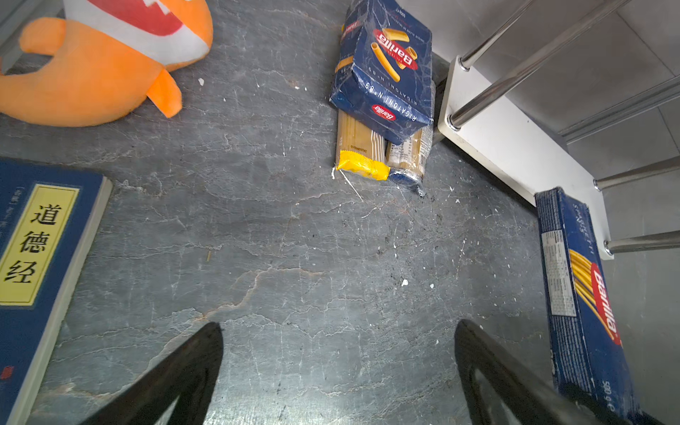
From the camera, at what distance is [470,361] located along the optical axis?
86mm

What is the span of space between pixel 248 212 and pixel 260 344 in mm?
137

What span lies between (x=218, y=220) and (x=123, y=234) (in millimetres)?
84

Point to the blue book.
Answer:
[36,258]

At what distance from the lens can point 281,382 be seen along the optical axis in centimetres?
25.1

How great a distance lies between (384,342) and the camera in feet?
1.019

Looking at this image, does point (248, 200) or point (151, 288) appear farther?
point (248, 200)

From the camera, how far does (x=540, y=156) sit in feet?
1.663

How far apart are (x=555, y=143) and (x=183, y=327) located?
76.6 centimetres

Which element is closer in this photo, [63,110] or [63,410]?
[63,410]

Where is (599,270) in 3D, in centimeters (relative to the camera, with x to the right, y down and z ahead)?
(32.5, 8.1, 29.7)

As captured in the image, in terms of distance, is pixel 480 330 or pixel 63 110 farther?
pixel 63 110

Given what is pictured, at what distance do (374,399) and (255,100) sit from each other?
0.390m

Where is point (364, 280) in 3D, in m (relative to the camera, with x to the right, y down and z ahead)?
(0.034, 0.101, 0.324)

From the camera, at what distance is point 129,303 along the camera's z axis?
220 mm

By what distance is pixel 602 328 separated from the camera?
0.265 meters

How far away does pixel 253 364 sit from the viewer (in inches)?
9.65

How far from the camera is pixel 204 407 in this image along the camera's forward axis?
0.083 meters
